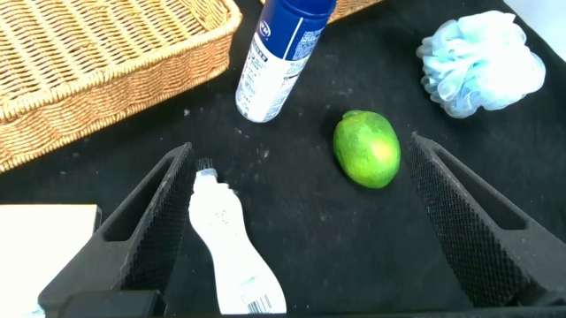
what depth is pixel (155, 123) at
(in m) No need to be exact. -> Roughly 0.27 m.
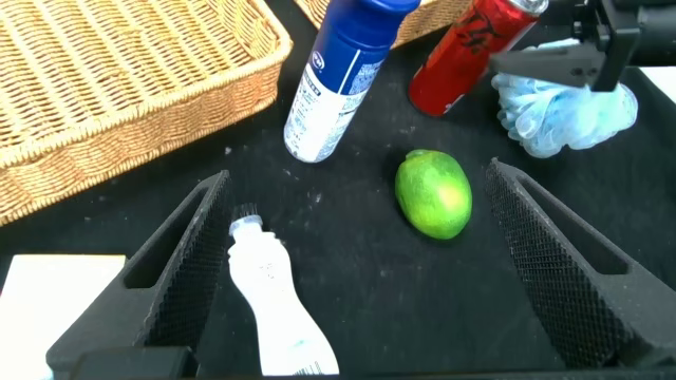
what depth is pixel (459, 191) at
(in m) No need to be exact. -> Roughly 0.29 m.
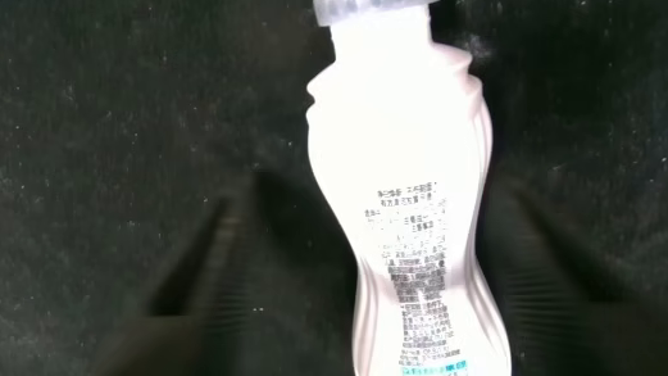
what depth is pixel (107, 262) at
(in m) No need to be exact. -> Roughly 0.14 m.
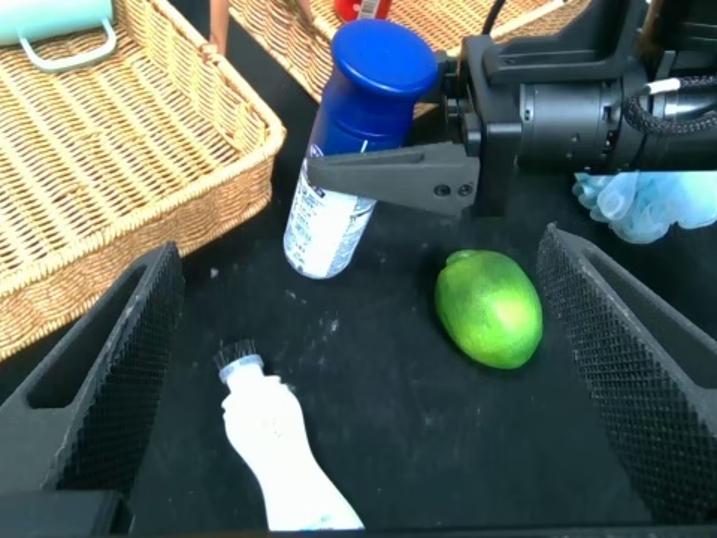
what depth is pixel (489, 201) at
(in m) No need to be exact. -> Roughly 0.23 m.
